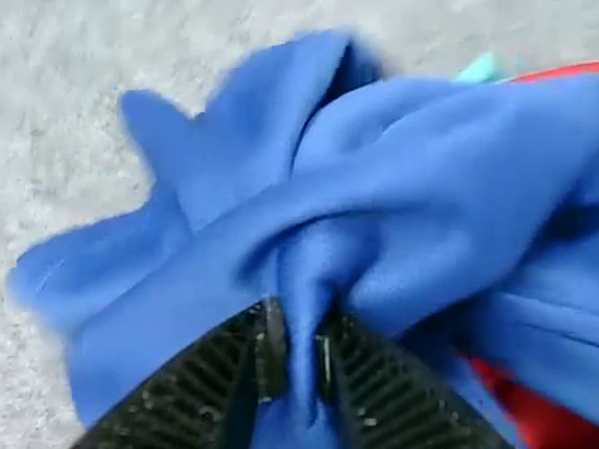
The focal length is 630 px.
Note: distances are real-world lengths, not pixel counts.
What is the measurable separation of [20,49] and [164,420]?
206 mm

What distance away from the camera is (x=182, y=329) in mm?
146

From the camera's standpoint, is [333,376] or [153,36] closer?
[333,376]

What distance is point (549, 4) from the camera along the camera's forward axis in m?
0.252

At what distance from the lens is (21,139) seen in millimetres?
244

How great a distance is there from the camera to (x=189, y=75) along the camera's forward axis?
249 millimetres

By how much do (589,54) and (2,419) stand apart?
0.259 metres

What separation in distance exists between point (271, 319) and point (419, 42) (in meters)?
0.162

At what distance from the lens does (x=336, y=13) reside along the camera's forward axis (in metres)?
0.253

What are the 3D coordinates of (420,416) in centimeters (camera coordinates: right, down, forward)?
(1.8, 2.9, 9.5)

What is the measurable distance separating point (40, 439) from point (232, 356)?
0.143 meters

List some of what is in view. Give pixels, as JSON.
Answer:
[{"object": "blue shirt", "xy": [451, 209]}]

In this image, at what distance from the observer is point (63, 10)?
257 millimetres

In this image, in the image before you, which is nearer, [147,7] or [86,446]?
[86,446]

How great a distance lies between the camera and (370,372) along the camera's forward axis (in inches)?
4.25

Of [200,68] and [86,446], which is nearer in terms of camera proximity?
[86,446]

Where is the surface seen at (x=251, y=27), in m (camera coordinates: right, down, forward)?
(-0.019, -0.080, 0.255)

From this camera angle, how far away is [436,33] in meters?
0.250
